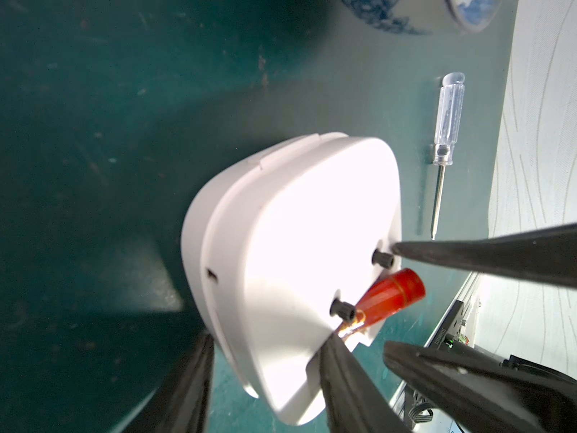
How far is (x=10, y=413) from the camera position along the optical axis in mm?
58

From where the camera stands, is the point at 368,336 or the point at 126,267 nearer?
the point at 126,267

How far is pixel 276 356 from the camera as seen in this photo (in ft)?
0.251

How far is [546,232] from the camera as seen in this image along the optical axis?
0.301ft

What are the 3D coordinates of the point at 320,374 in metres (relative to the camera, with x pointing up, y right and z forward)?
(-0.056, 0.012, 0.095)

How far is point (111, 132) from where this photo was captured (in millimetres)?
62

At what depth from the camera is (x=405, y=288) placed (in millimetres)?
121

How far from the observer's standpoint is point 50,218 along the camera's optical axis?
5.6 cm

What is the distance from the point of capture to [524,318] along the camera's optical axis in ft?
1.849

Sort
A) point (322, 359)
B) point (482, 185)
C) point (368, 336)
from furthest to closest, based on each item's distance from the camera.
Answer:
point (482, 185)
point (368, 336)
point (322, 359)

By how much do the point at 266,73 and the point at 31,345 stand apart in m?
0.109

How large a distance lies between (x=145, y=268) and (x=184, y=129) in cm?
4.4

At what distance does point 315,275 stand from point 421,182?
0.185 m

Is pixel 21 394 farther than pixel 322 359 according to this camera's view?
No

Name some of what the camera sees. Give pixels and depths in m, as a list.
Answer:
- alarm [299, 232]: 0.074 m

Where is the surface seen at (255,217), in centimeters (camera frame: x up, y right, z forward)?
(0.0, -0.9, 6.5)

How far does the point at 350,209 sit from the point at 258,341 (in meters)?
0.053

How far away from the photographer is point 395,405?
286 millimetres
